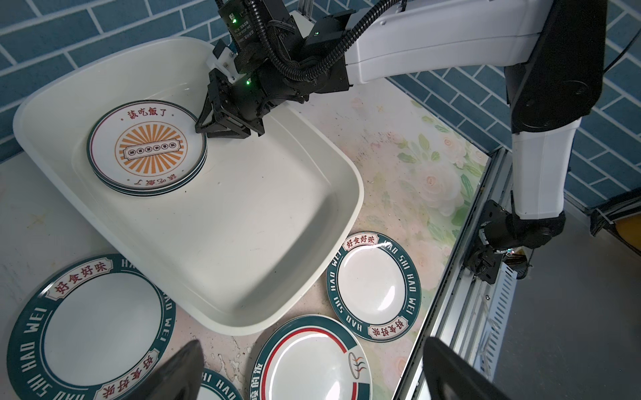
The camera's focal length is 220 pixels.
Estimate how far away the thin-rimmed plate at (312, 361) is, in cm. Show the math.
Actual size ~ 16.9 cm
Edge pixels: (258, 357), (365, 357)
Size in the image = 365 - 258 = 107 px
Depth = focal length * actual size / size in the image = 220 * 16.9 / 107 = 34.7 cm
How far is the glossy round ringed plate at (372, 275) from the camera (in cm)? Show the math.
Actual size ~ 17.9 cm
Edge pixels: (348, 328), (401, 247)
Size in the image = sqrt((401 - 348)**2 + (328 - 247)**2) = 97 px
Depth = focal length * actual size / size in the image = 220 * 17.9 / 97 = 40.6 cm
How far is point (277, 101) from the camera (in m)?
0.318
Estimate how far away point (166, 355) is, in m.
0.313
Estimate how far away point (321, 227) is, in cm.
42.6
